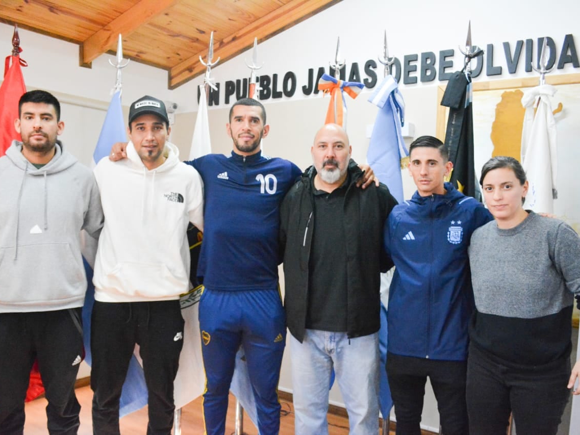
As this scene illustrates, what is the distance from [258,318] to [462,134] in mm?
1446

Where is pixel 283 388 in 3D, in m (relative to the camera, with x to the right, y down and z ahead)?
(-0.05, 1.39, 4.06)

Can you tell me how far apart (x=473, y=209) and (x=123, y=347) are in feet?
5.45

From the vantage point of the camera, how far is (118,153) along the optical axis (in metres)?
2.38

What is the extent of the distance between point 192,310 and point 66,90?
7.65 feet

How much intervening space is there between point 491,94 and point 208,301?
7.53ft

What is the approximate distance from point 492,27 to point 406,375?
2.47 meters

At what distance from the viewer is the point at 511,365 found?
1803mm

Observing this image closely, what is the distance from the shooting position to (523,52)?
10.7ft

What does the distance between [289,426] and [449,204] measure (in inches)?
83.5

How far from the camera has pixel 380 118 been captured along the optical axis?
9.40 feet

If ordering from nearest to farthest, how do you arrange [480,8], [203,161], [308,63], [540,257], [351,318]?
1. [540,257]
2. [351,318]
3. [203,161]
4. [480,8]
5. [308,63]

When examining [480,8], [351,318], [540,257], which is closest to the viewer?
[540,257]

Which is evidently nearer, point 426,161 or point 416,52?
point 426,161

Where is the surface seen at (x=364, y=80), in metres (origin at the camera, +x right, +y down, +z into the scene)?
(0.57, -1.05, 3.86)

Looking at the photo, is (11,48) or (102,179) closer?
(102,179)

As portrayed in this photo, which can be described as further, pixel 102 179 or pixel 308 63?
pixel 308 63

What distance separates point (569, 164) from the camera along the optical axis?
305cm

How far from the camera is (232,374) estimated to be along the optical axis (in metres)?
2.43

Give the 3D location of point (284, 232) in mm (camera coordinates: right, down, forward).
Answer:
(-27, 70, 2373)

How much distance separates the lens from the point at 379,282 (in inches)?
88.7

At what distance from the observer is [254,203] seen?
2374 mm

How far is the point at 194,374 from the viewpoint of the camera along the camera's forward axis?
9.19 feet
